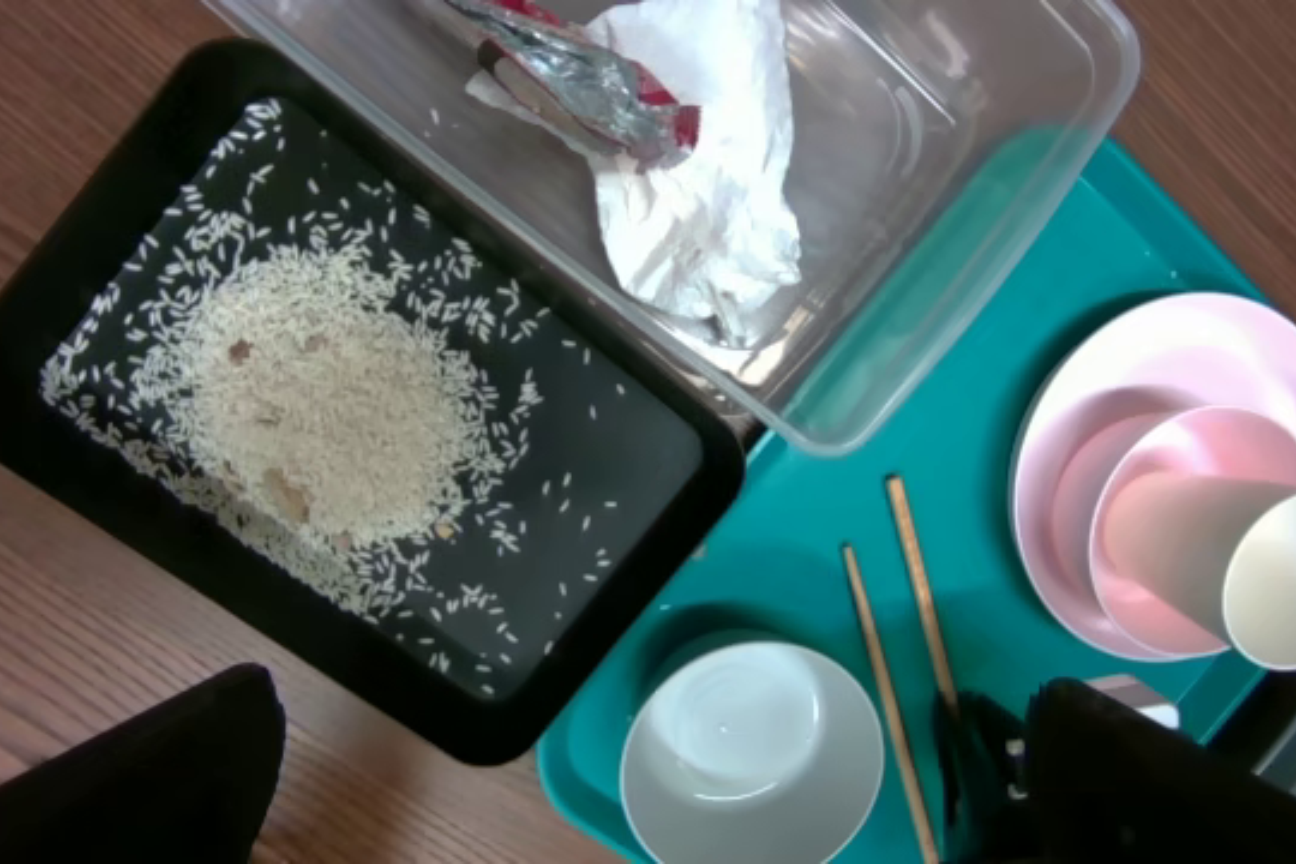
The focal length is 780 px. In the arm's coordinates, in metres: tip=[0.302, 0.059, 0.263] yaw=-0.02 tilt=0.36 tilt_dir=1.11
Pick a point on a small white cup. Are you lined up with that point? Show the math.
Small white cup: pixel (754, 747)
Spot straight below the gripper: (561, 432)
Offset right in the image ≈ 0.094 m
Offset up in the image ≈ -0.160 m
Image right, in the arm's axes = (cos(yaw), sin(yaw)) = (cos(-0.02), sin(-0.02)) = (1.000, -0.020)
Image up, in the arm's axes = (-sin(yaw), cos(yaw)) = (0.020, 1.000)
Move = offset right · image right + offset up · image up = 0.094 · (1.000, -0.020) + (-0.160) · (0.020, 1.000) = (0.091, -0.162) m
Goal = tip + move = (0.302, 0.059) + (0.091, -0.162) = (0.393, -0.103) m
Distance to move = √(0.091² + (-0.162)²) = 0.186 m
Lined up (within 0.02 m)? 0.186 ≥ 0.02, so no
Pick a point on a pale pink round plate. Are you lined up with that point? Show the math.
Pale pink round plate: pixel (1201, 349)
Spot straight below the gripper: (561, 432)
Offset right in the image ≈ 0.318 m
Offset up in the image ≈ 0.040 m
Image right, in the arm's axes = (cos(yaw), sin(yaw)) = (cos(-0.02), sin(-0.02)) = (1.000, -0.020)
Image up, in the arm's axes = (-sin(yaw), cos(yaw)) = (0.020, 1.000)
Move = offset right · image right + offset up · image up = 0.318 · (1.000, -0.020) + 0.040 · (0.020, 1.000) = (0.319, 0.034) m
Goal = tip + move = (0.302, 0.059) + (0.319, 0.034) = (0.621, 0.093) m
Distance to move = √(0.319² + 0.034²) = 0.321 m
Lined up (within 0.02 m)? 0.321 ≥ 0.02, so no
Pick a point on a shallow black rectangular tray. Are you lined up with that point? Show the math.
Shallow black rectangular tray: pixel (236, 73)
Spot straight below the gripper: (561, 432)
Offset right in the image ≈ -0.131 m
Offset up in the image ≈ 0.149 m
Image right, in the arm's axes = (cos(yaw), sin(yaw)) = (cos(-0.02), sin(-0.02)) = (1.000, -0.020)
Image up, in the arm's axes = (-sin(yaw), cos(yaw)) = (0.020, 1.000)
Move = offset right · image right + offset up · image up = -0.131 · (1.000, -0.020) + 0.149 · (0.020, 1.000) = (-0.128, 0.152) m
Goal = tip + move = (0.302, 0.059) + (-0.128, 0.152) = (0.174, 0.211) m
Distance to move = √((-0.128)² + 0.152²) = 0.199 m
Lined up (within 0.02 m)? 0.199 ≥ 0.02, so no
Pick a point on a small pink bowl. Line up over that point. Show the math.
Small pink bowl: pixel (1222, 442)
Spot straight below the gripper: (561, 432)
Offset right in the image ≈ 0.306 m
Offset up in the image ≈ -0.003 m
Image right, in the arm's axes = (cos(yaw), sin(yaw)) = (cos(-0.02), sin(-0.02)) = (1.000, -0.020)
Image up, in the arm's axes = (-sin(yaw), cos(yaw)) = (0.020, 1.000)
Move = offset right · image right + offset up · image up = 0.306 · (1.000, -0.020) + (-0.003) · (0.020, 1.000) = (0.306, -0.009) m
Goal = tip + move = (0.302, 0.059) + (0.306, -0.009) = (0.608, 0.050) m
Distance to move = √(0.306² + (-0.009)²) = 0.306 m
Already lined up (within 0.02 m)? 0.306 ≥ 0.02, so no
